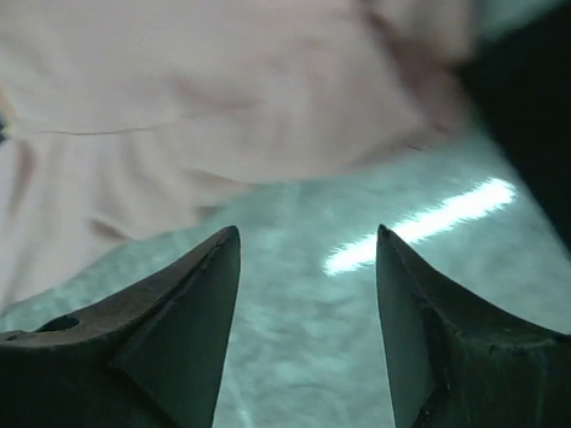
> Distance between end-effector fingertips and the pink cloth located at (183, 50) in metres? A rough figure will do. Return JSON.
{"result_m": 0.12}
